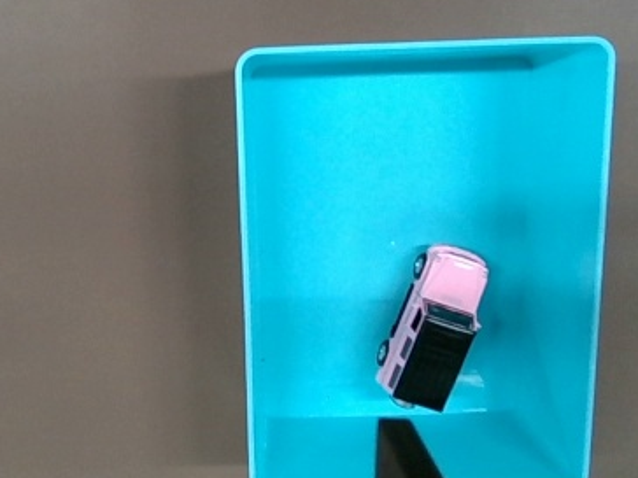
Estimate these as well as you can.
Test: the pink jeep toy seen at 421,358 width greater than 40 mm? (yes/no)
Yes.
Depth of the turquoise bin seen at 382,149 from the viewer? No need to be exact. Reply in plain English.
The depth is 541 mm.
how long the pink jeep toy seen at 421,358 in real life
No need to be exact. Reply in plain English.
around 128 mm
